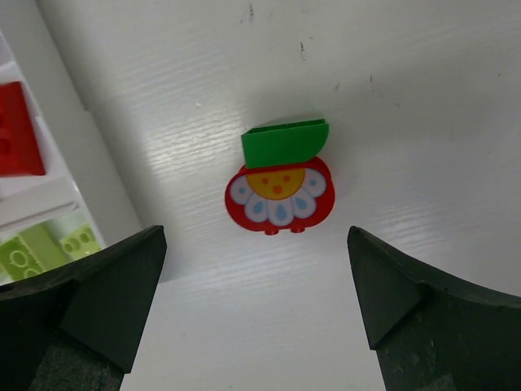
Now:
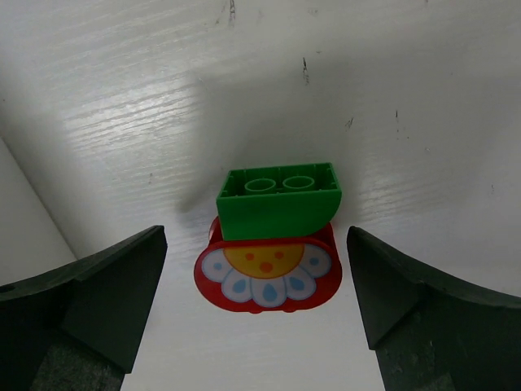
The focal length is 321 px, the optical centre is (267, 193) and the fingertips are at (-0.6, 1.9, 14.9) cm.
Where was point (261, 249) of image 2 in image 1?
[273, 174]
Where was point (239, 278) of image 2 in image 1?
[258, 200]
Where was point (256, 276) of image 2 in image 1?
[270, 198]
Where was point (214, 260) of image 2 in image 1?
[239, 185]
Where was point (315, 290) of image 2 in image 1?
[315, 208]
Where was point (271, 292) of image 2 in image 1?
[282, 211]
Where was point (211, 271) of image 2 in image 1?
[237, 195]
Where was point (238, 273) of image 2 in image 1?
[257, 195]
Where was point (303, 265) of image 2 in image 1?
[304, 187]
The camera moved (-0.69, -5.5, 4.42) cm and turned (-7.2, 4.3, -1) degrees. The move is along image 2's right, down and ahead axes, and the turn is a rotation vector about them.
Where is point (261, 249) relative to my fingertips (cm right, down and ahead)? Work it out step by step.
In image 1: (273, 174)
Lens distortion: small
Without the rotation = (273, 174) rotated by (7.2, -4.3, 1) degrees = (249, 133)
Shift in y = 133 - 249 = -116 px
Pixels from centre = 133 - 193 = -60 px
Depth = (focal length * move down - pixels from centre * move ahead) / shift = (321 * (-5.5) - (-60) * 4.42) / (-116) = (-1765.5 - (-265.2)) / (-116) = -1500.3 / (-116) = 12.9 cm
Right of the camera = (x - centre x) * depth / focal length = (261 - 267) * 12.9 / 321 = -0.2 cm
Down from the camera = (y - centre y) * depth / focal length = (249 - 193) * 12.9 / 321 = 2.3 cm
From the fingertips = (right, down, depth) - fingertips = (-0.2, 2.3, 12.9) - (-0.6, 1.9, 14.9) = (0.4, 0.4, -2.0) cm
Between the fingers? maybe
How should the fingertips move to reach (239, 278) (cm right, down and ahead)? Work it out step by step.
In image 1: (258, 200)
Lens distortion: small
Without the rotation = (258, 200) rotated by (7.2, -4.3, 1) degrees = (234, 159)
Shift in y = 159 - 278 = -119 px
Pixels from centre = 159 - 193 = -34 px
Depth = (focal length * move down - pixels from centre * move ahead) / shift = (321 * (-5.5) - (-34) * 4.42) / (-119) = (-1765.5 - (-150.28)) / (-119) = -1615.22 / (-119) = 13.6 cm
Right of the camera = (x - centre x) * depth / focal length = (239 - 267) * 13.6 / 321 = -1.2 cm
Down from the camera = (y - centre y) * depth / focal length = (278 - 193) * 13.6 / 321 = 3.6 cm
From the fingertips = (right, down, depth) - fingertips = (-1.2, 3.6, 13.6) - (-0.6, 1.9, 14.9) = (-0.6, 1.7, -1.3) cm
Between the fingers? yes
